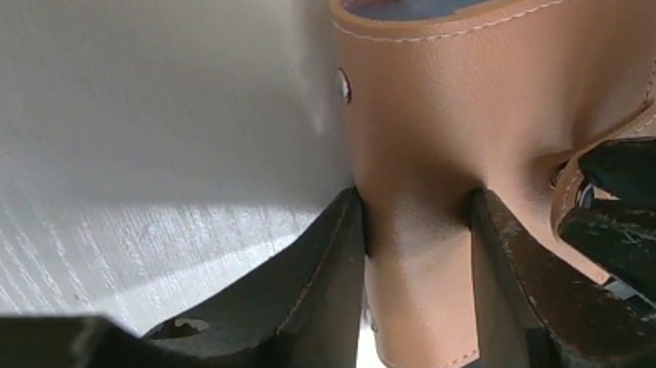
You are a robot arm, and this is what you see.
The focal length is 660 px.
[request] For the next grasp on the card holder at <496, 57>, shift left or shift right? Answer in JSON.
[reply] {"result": "right"}
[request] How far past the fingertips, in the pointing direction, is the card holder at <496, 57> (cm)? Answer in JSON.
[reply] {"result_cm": 0.8}
